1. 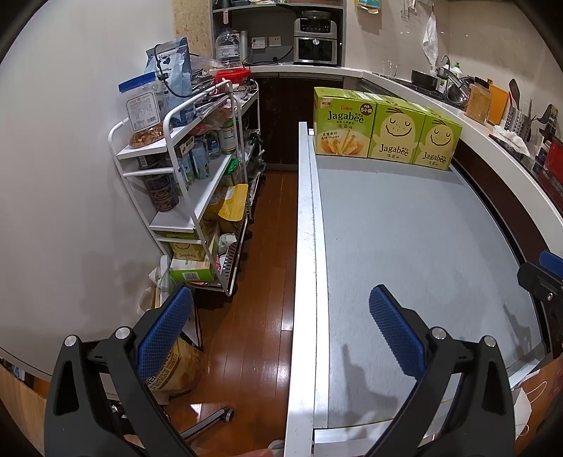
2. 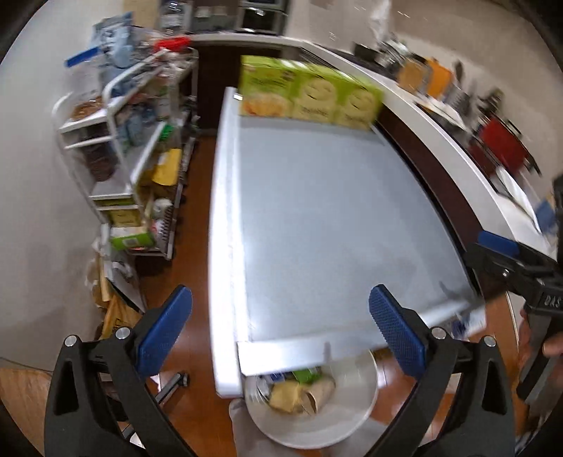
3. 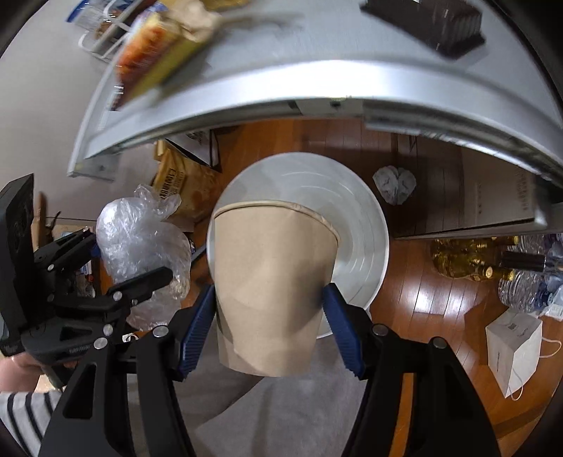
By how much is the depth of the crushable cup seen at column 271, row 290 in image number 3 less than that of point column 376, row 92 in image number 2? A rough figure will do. 26 centimetres
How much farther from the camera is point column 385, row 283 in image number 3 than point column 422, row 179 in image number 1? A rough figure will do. 35 centimetres
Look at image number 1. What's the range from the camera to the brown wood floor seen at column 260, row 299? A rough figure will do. 94 centimetres
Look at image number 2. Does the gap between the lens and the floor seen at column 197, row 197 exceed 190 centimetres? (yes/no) no
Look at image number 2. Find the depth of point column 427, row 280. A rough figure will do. 24 centimetres
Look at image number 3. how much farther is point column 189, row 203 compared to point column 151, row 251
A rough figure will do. 65 centimetres
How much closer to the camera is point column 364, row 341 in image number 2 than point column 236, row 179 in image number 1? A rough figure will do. 74 centimetres
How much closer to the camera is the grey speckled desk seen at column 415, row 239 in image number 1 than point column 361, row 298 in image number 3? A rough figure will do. 5 centimetres
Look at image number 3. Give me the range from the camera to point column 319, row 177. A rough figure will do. 34 centimetres
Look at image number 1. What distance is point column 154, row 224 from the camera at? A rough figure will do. 58 centimetres
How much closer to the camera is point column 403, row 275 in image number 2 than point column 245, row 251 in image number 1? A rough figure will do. 89 centimetres
